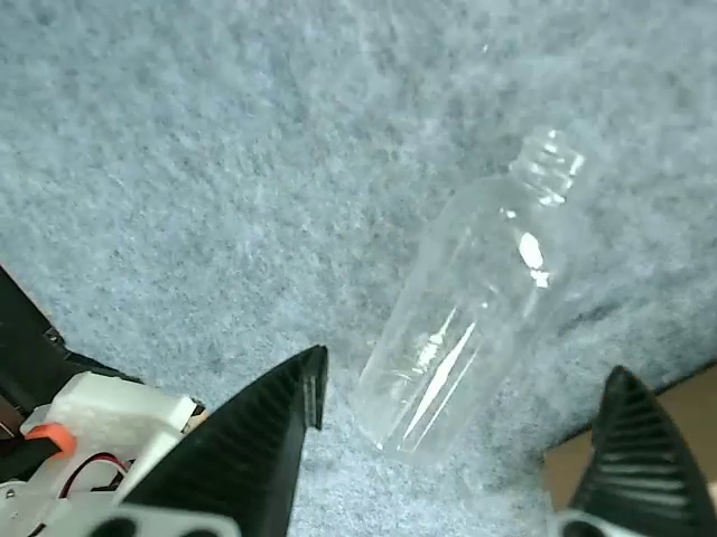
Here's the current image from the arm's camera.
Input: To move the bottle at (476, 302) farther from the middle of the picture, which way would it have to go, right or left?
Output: right
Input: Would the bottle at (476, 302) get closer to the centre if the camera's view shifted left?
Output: no
